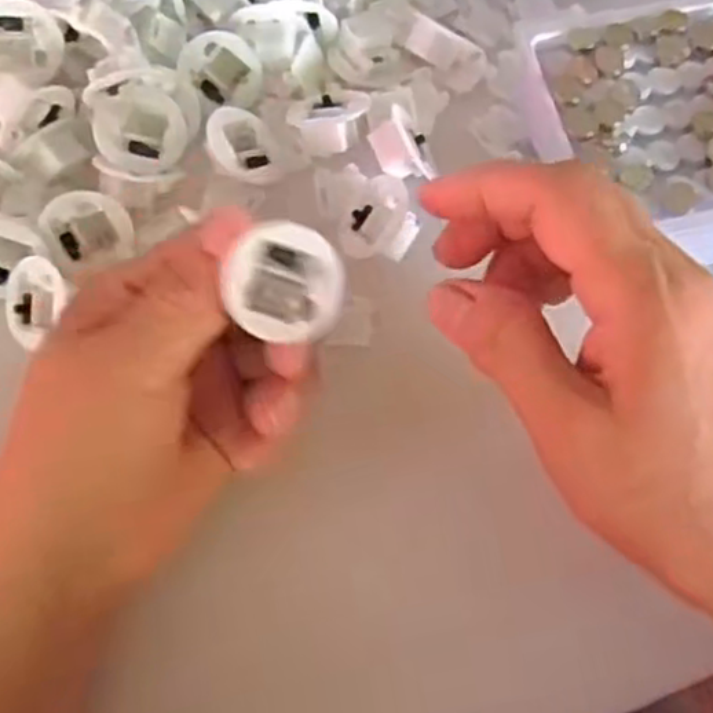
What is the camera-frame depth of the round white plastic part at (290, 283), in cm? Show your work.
Edge pixels: (219, 283), (346, 283)
True size across the view ≈ 3.6 cm
Size in the image = 346 − 219 = 127 px
Focal length ≈ 940 px
Depth = focal length × true size / size in the image = 940 × 3.6 / 127 = 26.6 cm
